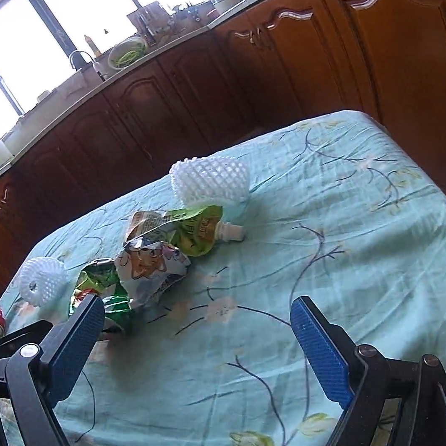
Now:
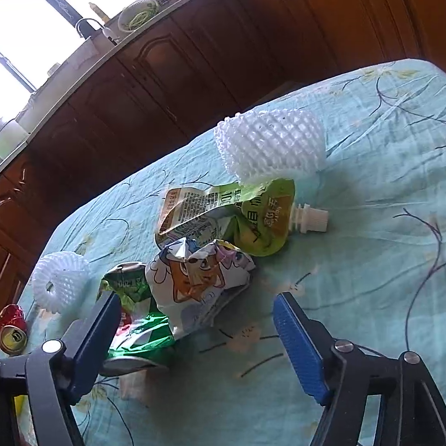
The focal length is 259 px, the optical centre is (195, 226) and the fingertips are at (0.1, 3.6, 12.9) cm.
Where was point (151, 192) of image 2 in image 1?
[122, 217]
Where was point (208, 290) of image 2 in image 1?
[155, 273]
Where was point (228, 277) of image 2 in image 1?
[169, 265]
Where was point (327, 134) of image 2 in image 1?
[257, 174]
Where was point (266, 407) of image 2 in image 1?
[191, 354]
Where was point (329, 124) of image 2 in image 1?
[261, 167]
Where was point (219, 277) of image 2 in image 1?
[162, 264]
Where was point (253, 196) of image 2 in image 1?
[191, 216]
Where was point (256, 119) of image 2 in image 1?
[197, 163]
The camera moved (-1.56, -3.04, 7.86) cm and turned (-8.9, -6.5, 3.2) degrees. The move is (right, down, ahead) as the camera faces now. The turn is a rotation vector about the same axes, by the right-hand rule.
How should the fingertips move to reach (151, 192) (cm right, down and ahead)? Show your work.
In image 1: (122, 217)
Lens distortion: small
Without the rotation = (122, 217) rotated by (8.9, 6.5, -3.2) degrees = (150, 180)
Parallax in y = 180 - 192 = -12 px
Pixels from centre = 180 - 226 = -46 px
Depth = (focal length * move down - pixels from centre * move ahead) / parallax = (259 * (-3.04) - (-46) * 7.86) / (-12) = (-787.36 - (-361.56)) / (-12) = -425.8 / (-12) = 35.5 cm
Right of the camera = (x - centre x) * depth / focal length = (151 - 195) * 35.5 / 259 = -6.0 cm
Down from the camera = (y - centre y) * depth / focal length = (192 - 226) * 35.5 / 259 = -4.7 cm
Offset = (right, down, depth) - fingertips = (-6.0, -4.7, 35.5) - (0.1, 3.6, 12.9) = (-6.1, -8.3, 22.6) cm
Would the fingertips close on that exact spot? no
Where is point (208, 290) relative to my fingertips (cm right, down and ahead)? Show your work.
In image 1: (155, 273)
Lens distortion: small
Without the rotation = (155, 273) rotated by (8.9, 6.5, -3.2) degrees = (187, 233)
Parallax in y = 233 - 290 = -57 px
Pixels from centre = 233 - 226 = 7 px
Depth = (focal length * move down - pixels from centre * move ahead) / parallax = (259 * (-3.04) - 7 * 7.86) / (-57) = (-787.36 - 55.02) / (-57) = -842.38 / (-57) = 14.8 cm
Right of the camera = (x - centre x) * depth / focal length = (208 - 195) * 14.8 / 259 = 0.7 cm
Down from the camera = (y - centre y) * depth / focal length = (290 - 226) * 14.8 / 259 = 3.7 cm
Offset = (right, down, depth) - fingertips = (0.7, 3.7, 14.8) - (0.1, 3.6, 12.9) = (0.6, 0.1, 1.9) cm
Would the fingertips close on that exact spot? no
